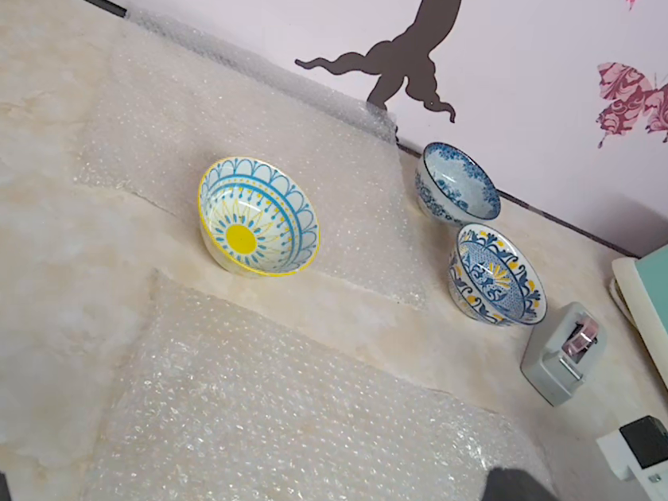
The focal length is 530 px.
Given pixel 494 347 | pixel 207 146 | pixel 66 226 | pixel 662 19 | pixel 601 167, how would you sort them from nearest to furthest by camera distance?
pixel 66 226 → pixel 207 146 → pixel 494 347 → pixel 662 19 → pixel 601 167

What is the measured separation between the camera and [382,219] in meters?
0.63

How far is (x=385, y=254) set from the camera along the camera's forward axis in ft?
1.97

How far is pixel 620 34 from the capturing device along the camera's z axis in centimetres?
72.9

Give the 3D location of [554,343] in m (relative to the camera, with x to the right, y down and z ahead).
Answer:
(0.220, 0.087, 0.610)

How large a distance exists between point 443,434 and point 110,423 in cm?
29.2

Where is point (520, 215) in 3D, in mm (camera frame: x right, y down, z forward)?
(250, -49, 803)

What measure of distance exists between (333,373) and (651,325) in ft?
1.66

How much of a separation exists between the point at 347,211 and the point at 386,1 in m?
0.27

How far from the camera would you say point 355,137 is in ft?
2.29

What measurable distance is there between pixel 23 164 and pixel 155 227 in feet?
0.41

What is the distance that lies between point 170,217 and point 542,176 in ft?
2.06

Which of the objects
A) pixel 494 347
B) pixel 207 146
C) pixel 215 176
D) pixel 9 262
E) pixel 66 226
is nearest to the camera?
pixel 9 262

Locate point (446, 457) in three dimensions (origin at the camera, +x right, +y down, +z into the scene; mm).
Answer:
(90, 163, 493)

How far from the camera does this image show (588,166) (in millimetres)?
879

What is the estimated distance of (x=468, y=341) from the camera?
1.954 ft

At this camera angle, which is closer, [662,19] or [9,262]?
[9,262]

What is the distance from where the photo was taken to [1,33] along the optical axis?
0.48 metres

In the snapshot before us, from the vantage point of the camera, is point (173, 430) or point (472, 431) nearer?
point (173, 430)

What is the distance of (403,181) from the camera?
699mm

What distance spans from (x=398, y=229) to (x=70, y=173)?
36.4cm

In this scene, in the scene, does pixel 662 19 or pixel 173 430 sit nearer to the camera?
pixel 173 430

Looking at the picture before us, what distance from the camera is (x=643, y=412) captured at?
69.3 cm
